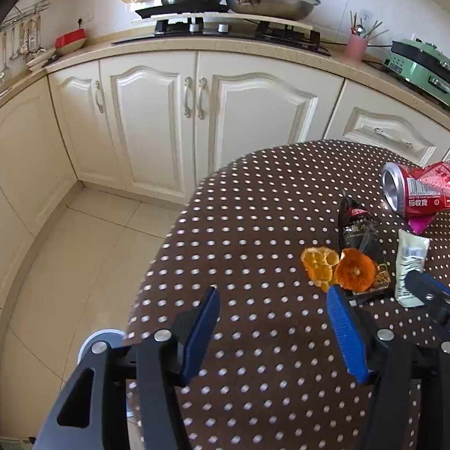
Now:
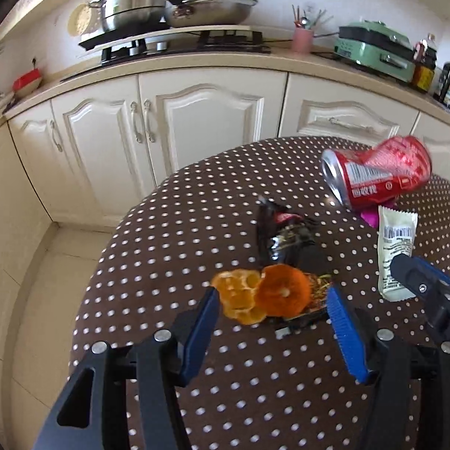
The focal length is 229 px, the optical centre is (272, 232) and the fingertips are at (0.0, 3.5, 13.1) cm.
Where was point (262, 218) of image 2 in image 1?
[341, 209]
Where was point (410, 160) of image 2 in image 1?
out of view
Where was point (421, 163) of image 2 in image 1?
out of view
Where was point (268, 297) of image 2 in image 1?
[344, 273]
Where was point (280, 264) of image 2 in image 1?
[353, 249]
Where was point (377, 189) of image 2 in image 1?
[427, 203]
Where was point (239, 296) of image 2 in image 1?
[320, 269]
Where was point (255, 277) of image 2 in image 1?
[334, 255]
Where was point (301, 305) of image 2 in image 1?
[367, 284]
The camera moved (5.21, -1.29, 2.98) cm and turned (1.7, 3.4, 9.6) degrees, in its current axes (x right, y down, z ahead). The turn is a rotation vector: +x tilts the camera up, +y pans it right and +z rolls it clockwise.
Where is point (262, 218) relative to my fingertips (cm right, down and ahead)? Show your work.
In image 1: (341, 209)
Lens distortion: small
Without the rotation = (341, 209) rotated by (-1.7, -3.4, -9.6) degrees = (322, 206)
Parallax in x = 322 - 262 = 60 px
Pixels from centre = 322 - 272 = 50 px
Depth = (focal length * move right - pixels from centre * move ahead) / parallax = (229 * 5.21 - 50 * 2.98) / 60 = (1193.09 - 149) / 60 = 1044.09 / 60 = 17.4 cm
Right of the camera = (x - centre x) * depth / focal length = (262 - 272) * 17.4 / 229 = -0.8 cm
Down from the camera = (y - centre y) * depth / focal length = (218 - 232) * 17.4 / 229 = -1.1 cm
From the fingertips = (right, down, depth) - fingertips = (-0.8, -1.1, 17.4) - (0.0, 3.5, 13.1) = (-0.8, -4.6, 4.3) cm
Would the fingertips close on that exact spot? no
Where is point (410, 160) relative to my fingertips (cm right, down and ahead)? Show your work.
In image 1: out of view, so can't triangulate
Depth by eye ≈ 17.1 cm
Right of the camera ≈ 12.4 cm
Down from the camera ≈ -6.5 cm
From the fingertips = (right, down, depth) - fingertips = (12.4, -6.5, 17.1) - (0.0, 3.5, 13.1) = (12.4, -10.0, 4.0) cm
Would the fingertips close on that exact spot? no
